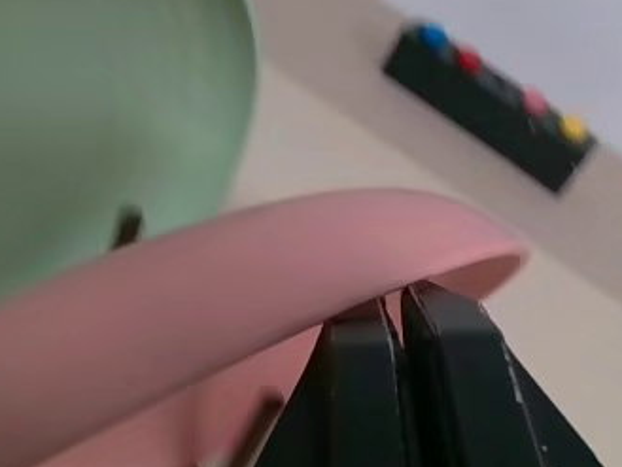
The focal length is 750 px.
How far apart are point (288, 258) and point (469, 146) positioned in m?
0.491

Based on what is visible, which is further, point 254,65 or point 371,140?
point 371,140

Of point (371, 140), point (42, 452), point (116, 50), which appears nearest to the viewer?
point (42, 452)

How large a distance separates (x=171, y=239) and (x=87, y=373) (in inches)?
0.76

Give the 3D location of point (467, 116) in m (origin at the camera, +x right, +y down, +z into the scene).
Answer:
(0.118, -0.088, 0.562)

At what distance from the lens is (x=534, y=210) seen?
1.712 ft

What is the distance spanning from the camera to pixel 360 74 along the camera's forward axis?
0.584 m

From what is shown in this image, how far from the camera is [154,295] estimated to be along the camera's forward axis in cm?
8.4

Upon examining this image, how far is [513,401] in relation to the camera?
0.069m

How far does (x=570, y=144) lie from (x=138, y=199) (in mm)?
383

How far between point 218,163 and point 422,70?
0.360 meters

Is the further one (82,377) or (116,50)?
(116,50)

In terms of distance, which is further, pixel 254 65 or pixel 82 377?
pixel 254 65

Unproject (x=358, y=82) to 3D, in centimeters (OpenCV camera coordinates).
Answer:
(3.6, -11.5, 57.1)

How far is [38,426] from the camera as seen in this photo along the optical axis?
0.079 meters

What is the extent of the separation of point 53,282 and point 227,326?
0.022m

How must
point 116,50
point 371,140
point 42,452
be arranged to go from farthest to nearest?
point 371,140
point 116,50
point 42,452

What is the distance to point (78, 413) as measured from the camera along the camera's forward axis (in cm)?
7.9

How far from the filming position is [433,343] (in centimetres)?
7.5

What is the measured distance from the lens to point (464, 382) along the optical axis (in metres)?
0.070

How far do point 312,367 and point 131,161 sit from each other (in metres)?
0.172

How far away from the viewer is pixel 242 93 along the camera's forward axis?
235 mm

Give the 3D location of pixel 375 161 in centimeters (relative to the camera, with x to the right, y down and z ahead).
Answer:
(4.2, -4.7, 49.0)
